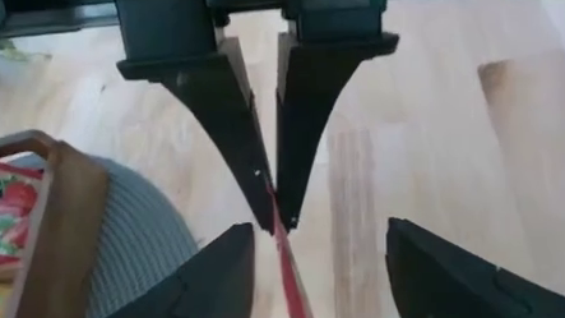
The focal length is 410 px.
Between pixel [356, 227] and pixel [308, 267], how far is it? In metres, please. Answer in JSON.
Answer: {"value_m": 0.032}
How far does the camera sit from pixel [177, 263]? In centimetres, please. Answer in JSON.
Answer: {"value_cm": 24.4}
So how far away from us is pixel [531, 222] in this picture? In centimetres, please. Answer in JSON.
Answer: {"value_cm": 18.7}
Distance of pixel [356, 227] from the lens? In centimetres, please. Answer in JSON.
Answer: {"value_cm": 21.4}
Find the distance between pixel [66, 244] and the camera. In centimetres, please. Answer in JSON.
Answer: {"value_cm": 24.4}
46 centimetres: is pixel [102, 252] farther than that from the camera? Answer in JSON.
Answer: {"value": false}
